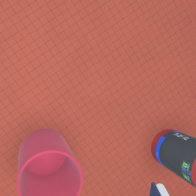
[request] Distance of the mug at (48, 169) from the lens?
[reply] It's about 35.7 centimetres away.
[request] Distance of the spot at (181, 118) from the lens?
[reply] It's about 42.6 centimetres away.
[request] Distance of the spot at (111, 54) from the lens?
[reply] It's about 37.3 centimetres away.
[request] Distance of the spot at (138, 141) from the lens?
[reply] It's about 40.5 centimetres away.
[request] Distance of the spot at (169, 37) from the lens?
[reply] It's about 40.1 centimetres away.
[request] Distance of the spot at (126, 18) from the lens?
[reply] It's about 37.4 centimetres away.
